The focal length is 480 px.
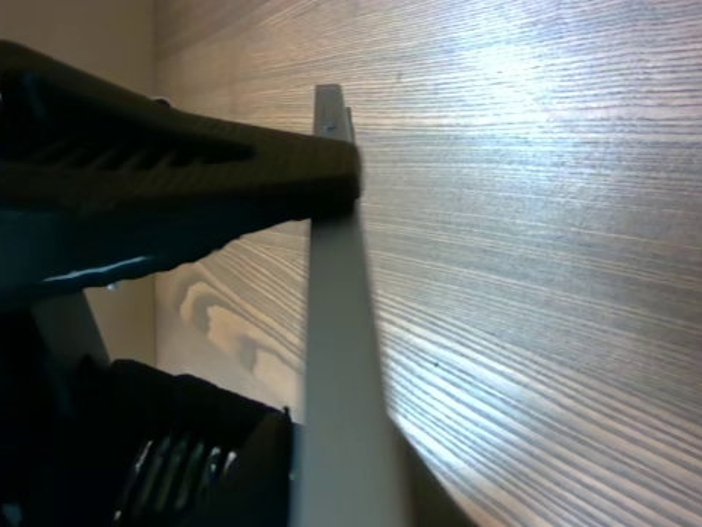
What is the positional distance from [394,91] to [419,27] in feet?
0.145

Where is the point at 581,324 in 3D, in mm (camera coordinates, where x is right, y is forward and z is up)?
(121, 255, -32)

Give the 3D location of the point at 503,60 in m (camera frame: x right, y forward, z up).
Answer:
(0.088, 0.276, 0.117)

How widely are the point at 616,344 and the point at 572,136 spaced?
0.356ft

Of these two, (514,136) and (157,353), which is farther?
(157,353)

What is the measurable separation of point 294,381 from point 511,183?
11.53 inches

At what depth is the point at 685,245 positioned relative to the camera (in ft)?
0.715

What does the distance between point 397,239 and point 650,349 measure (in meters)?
0.171

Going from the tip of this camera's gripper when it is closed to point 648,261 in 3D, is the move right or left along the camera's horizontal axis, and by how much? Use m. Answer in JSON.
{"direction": "right", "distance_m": 0.145}

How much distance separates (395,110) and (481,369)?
18.8 cm

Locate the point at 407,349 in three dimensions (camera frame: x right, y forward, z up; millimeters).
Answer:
(41, 351, -63)

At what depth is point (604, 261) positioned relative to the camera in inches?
9.62

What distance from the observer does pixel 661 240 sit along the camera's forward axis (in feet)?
0.737

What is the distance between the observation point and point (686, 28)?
0.211 metres

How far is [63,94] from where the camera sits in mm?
75

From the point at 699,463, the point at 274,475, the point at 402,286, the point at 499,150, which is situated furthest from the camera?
the point at 402,286

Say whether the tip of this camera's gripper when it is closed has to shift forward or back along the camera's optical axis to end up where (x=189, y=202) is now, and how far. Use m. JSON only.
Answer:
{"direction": "back", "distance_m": 0.037}

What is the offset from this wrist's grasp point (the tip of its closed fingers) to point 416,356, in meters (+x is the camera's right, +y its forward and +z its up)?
(0.051, 0.251, -0.032)

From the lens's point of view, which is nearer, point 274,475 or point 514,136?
point 274,475

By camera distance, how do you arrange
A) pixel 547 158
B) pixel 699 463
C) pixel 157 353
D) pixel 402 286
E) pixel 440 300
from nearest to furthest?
pixel 699 463
pixel 547 158
pixel 440 300
pixel 402 286
pixel 157 353

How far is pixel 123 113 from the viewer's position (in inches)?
2.91

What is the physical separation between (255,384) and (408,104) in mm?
352

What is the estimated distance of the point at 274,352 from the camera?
49.6cm

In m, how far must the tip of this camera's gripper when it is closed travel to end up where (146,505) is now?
0.056

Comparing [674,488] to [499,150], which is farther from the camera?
[499,150]

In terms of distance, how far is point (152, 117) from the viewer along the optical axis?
73mm

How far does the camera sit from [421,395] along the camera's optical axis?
13.58 inches
